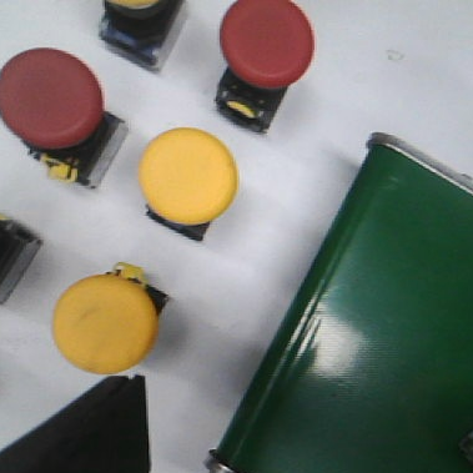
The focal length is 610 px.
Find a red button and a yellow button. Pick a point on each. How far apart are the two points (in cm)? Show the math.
Red button: at (48, 92), depth ≈ 22.8 cm
Yellow button: at (186, 171), depth ≈ 23.8 cm
Gap in the image plane ≈ 5.6 cm
Depth gap = 23.8 - 22.8 = 1.0 cm
Straight-line distance = √(gap in the image plane² + depth gap²) = √(5.6² + 1.0²) = 5.7 cm
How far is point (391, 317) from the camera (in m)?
0.257
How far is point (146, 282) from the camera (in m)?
0.306
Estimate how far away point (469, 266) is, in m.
0.263
